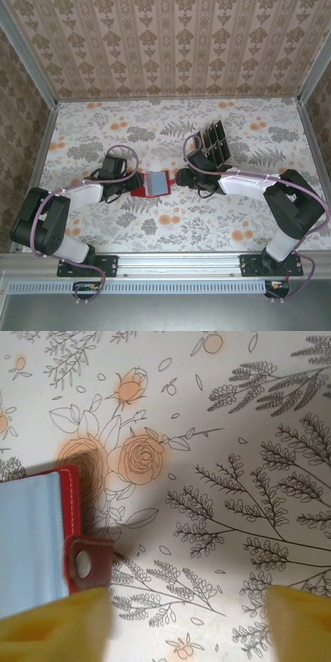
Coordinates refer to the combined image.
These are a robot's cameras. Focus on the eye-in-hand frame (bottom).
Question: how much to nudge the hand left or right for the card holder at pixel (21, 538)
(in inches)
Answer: About 3.6 inches to the left.

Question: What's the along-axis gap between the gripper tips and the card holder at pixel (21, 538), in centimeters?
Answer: About 5.6 centimeters, forward only.

